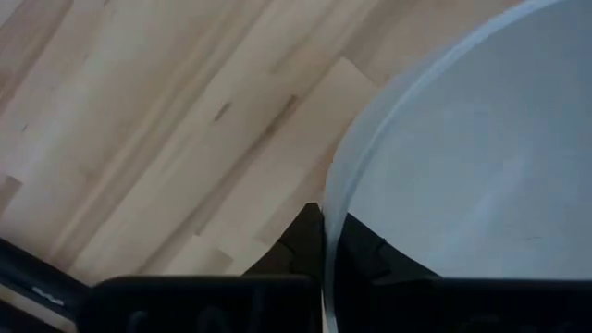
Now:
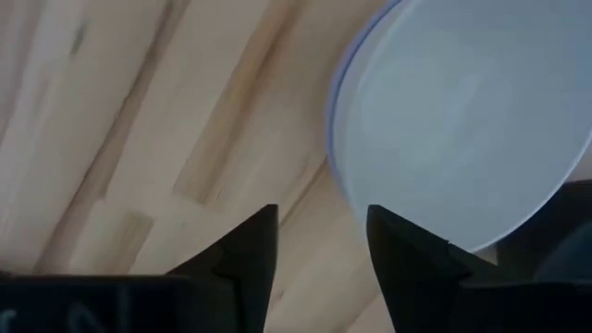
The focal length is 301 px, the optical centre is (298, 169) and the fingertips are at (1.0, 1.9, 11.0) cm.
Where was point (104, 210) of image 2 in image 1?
[197, 244]
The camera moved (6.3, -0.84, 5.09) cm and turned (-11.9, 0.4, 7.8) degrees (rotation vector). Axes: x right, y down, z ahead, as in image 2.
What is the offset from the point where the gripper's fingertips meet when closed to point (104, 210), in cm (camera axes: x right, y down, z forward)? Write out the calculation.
In image 1: (197, 244)
Lens distortion: small
With the camera's turn undone = (197, 244) rotated by (11.9, -0.4, -7.8) degrees = (205, 193)
Parallax in x = 205 - 104 = 101 px
Pixels from centre = 205 - 298 = -93 px
Depth = (focal length * move right - pixels from centre * move ahead) / parallax = (301 * 6.3 - (-93) * 5.09) / 101 = (1896.3 - (-473.37)) / 101 = 2369.67 / 101 = 23.5 cm
Right of the camera: about -15.4 cm
Down from the camera: about 3.3 cm
From the fingertips = (right, down, depth) - fingertips = (-15.4, 3.3, 23.5) - (1.0, 1.9, 11.0) = (-16.4, 1.4, 12.5) cm
Would the fingertips close on that exact spot? no
